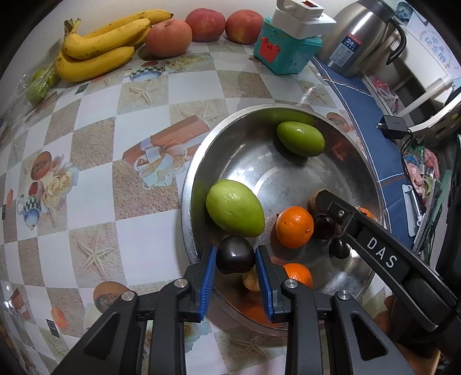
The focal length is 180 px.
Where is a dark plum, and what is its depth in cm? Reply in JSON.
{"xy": [235, 258], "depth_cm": 11.2}
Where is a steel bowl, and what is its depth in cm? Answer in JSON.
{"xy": [202, 161], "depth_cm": 13.4}
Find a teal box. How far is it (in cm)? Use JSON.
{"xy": [285, 55], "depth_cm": 18.0}
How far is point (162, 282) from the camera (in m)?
0.137
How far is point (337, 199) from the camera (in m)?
0.134
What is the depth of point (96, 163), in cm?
14.3
